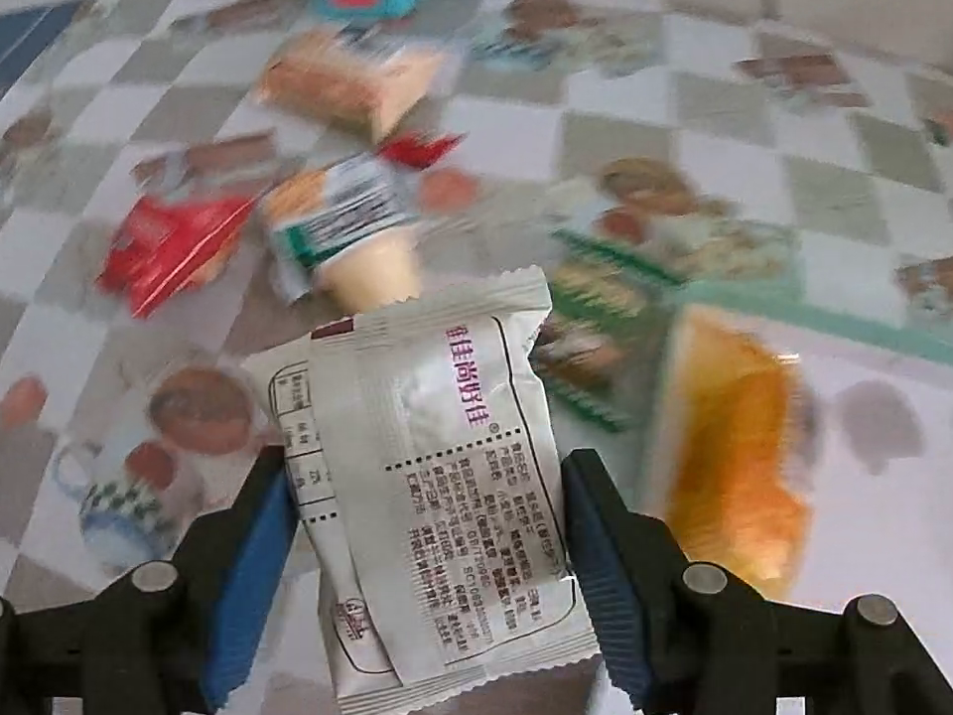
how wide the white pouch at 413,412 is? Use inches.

1.9 in, roughly.

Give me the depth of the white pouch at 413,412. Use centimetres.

Its depth is about 11.2 cm.

